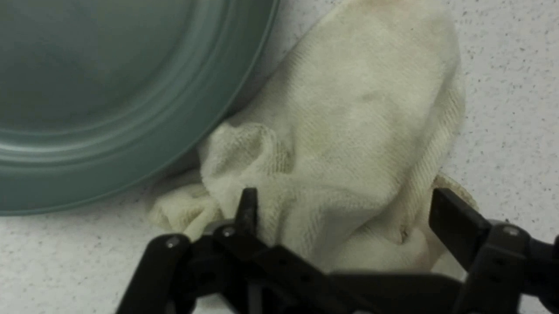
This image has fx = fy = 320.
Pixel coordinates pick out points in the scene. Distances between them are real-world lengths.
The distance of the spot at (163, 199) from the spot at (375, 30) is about 144 mm.
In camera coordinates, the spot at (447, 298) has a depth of 85 mm.
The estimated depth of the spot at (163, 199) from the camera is 172 mm.
